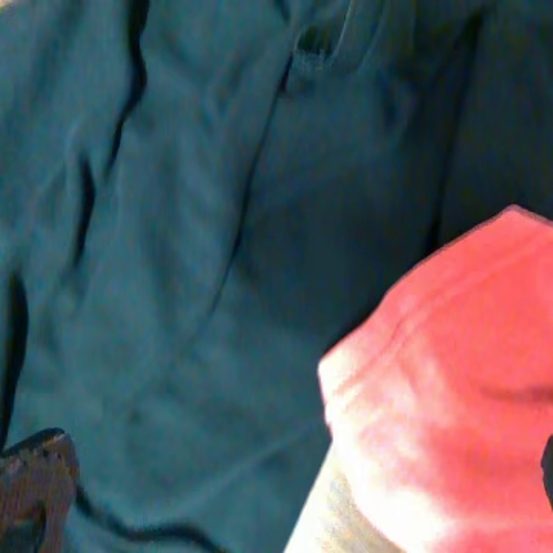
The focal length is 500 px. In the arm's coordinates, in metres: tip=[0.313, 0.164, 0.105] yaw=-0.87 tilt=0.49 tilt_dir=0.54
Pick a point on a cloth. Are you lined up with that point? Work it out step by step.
Cloth: pixel (529, 337)
Going straight down, the gripper lands at: (287, 371)
Offset right in the picture: about 0.097 m
Offset up in the picture: about 0.015 m
Picture right, in the arm's axes = (cos(yaw), sin(yaw)) = (cos(-0.87), sin(-0.87)) = (0.645, -0.764)
Picture up, in the arm's axes = (-sin(yaw), cos(yaw)) = (0.764, 0.645)
Move = offset right * picture right + offset up * picture up = 0.097 * (0.645, -0.764) + 0.015 * (0.764, 0.645) = (0.074, -0.064) m
Goal = tip + move = (0.313, 0.164) + (0.074, -0.064) = (0.387, 0.100) m
Distance to move = sqrt(0.074^2 + (-0.064)^2) = 0.098 m
Lined up (within 0.02 m)? 0.098 >= 0.02, so no
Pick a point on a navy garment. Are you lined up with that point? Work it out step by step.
Navy garment: pixel (143, 191)
Going straight down, the gripper lands at: (287, 371)
Offset right in the picture: about -0.056 m
Offset up in the picture: about 0.070 m
Picture right, in the arm's axes = (cos(yaw), sin(yaw)) = (cos(-0.87), sin(-0.87)) = (0.645, -0.764)
Picture up, in the arm's axes = (-sin(yaw), cos(yaw)) = (0.764, 0.645)
Move = offset right * picture right + offset up * picture up = -0.056 * (0.645, -0.764) + 0.070 * (0.764, 0.645) = (0.017, 0.088) m
Goal = tip + move = (0.313, 0.164) + (0.017, 0.088) = (0.330, 0.252) m
Distance to move = sqrt(0.017^2 + 0.088^2) = 0.090 m
Lined up (within 0.02 m)? 0.090 >= 0.02, so no
